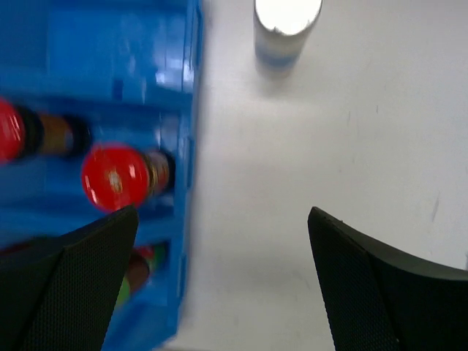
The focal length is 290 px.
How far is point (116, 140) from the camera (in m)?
0.412
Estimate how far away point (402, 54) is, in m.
0.377
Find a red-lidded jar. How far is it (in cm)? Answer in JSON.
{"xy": [30, 133], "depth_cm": 29.2}
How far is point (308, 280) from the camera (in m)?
0.416
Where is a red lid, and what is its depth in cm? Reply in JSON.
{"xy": [114, 172], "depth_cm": 27.5}
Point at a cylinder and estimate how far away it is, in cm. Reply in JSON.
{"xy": [283, 23], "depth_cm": 24.3}
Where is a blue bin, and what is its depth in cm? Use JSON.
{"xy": [115, 63], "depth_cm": 40.2}
